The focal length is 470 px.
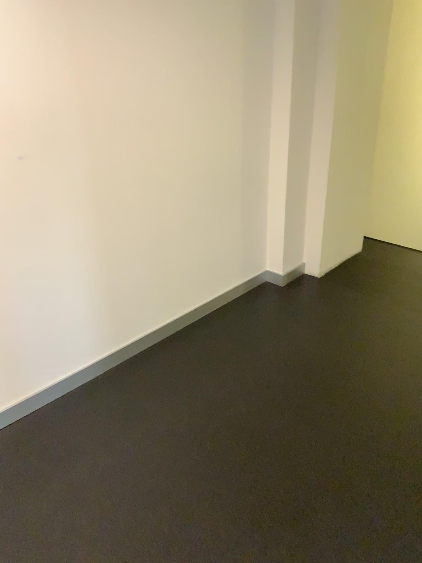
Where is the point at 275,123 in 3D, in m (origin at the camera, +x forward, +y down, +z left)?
(2.58, -0.86, -0.35)

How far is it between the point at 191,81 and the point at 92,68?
20.8 inches

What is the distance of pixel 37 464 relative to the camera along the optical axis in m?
1.80

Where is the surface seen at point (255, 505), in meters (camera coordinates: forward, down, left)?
(1.62, 0.78, -0.15)

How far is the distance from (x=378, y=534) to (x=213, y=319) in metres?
1.45

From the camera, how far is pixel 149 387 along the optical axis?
219cm

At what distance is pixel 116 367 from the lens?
2.33m

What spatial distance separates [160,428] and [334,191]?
185 centimetres

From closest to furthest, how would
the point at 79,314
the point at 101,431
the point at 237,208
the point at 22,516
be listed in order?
the point at 22,516 → the point at 101,431 → the point at 79,314 → the point at 237,208

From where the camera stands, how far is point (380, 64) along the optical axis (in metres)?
2.85

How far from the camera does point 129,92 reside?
196 centimetres

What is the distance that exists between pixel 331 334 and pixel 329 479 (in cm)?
97

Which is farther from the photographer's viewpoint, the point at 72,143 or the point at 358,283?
the point at 358,283

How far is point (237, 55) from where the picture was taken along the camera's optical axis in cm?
234

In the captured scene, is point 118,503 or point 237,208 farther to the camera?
point 237,208

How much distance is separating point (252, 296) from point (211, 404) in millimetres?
1011

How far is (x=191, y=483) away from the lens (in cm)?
170

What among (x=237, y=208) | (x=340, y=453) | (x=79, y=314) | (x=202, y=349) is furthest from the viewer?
(x=237, y=208)

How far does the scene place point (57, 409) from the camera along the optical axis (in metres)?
2.07

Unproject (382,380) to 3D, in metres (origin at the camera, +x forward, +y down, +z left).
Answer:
(2.20, 0.47, -0.80)

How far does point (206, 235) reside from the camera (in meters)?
2.58

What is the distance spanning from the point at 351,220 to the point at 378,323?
93 cm

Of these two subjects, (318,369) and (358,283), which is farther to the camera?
(358,283)
